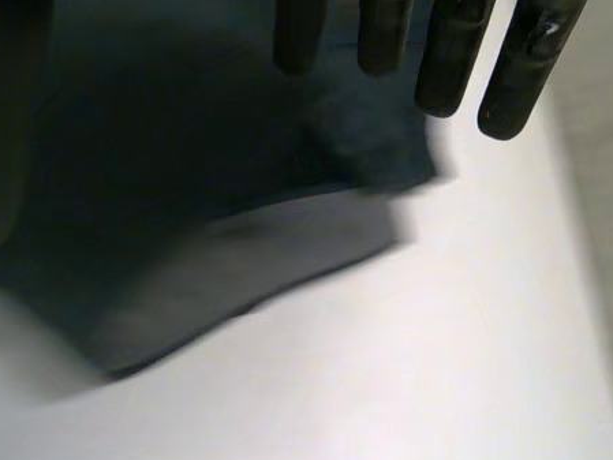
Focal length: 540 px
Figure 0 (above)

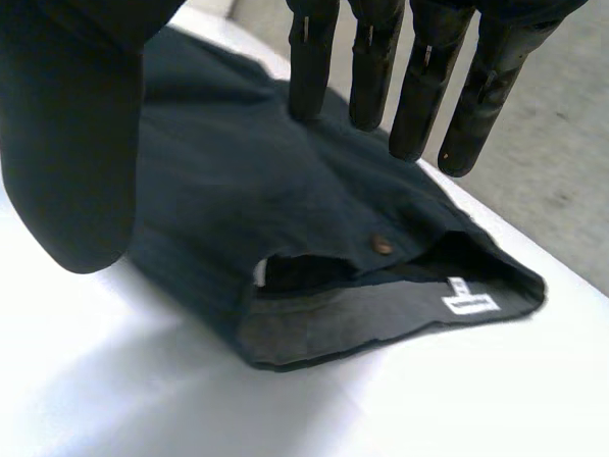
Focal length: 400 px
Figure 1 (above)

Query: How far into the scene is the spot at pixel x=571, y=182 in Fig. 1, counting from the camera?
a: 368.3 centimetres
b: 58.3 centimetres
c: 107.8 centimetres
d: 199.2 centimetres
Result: b
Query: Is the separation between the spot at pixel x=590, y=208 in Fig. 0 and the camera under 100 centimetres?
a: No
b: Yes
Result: b
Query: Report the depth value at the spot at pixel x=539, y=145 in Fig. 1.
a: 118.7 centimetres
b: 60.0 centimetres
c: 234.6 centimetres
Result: b
